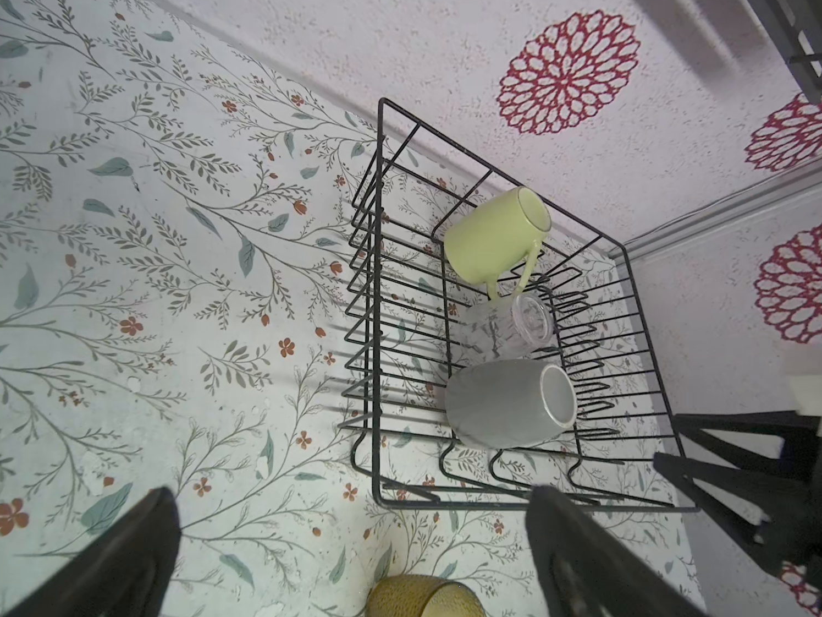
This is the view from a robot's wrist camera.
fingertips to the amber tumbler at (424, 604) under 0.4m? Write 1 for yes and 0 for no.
1
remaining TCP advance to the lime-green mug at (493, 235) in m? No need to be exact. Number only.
0.34
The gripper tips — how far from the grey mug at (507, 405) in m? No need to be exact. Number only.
0.28
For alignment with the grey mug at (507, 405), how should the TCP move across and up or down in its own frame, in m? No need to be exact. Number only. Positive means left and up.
(-0.13, -0.15)
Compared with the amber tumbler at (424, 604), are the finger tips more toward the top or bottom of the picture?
top
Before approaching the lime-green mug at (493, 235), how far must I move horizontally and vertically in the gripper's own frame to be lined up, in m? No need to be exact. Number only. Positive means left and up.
(-0.15, -0.04)
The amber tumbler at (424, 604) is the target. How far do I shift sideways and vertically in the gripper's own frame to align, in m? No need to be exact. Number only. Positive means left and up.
(-0.04, -0.21)
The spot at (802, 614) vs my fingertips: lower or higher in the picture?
lower
